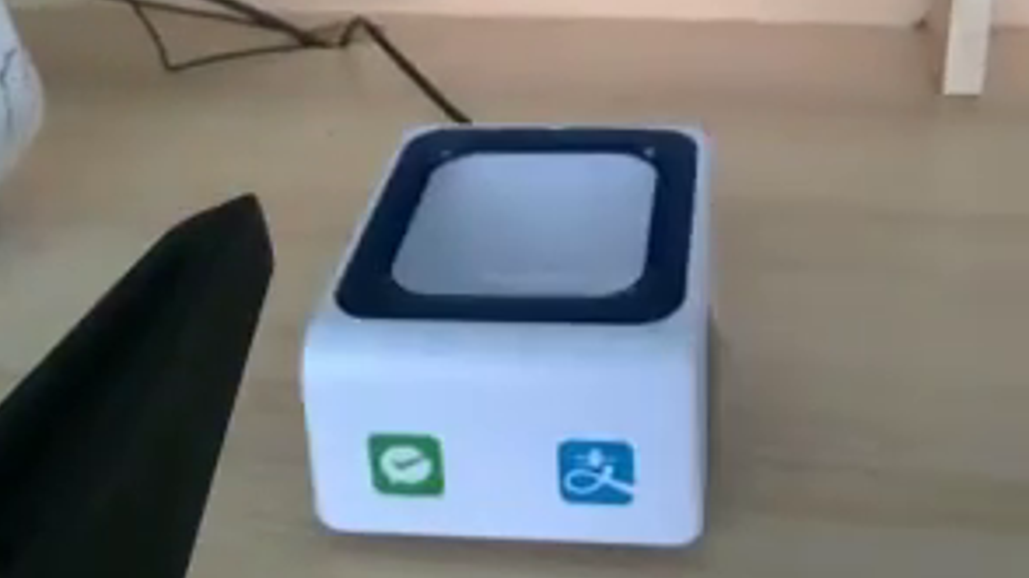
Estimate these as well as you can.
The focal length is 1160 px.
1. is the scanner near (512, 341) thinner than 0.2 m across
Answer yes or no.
Yes
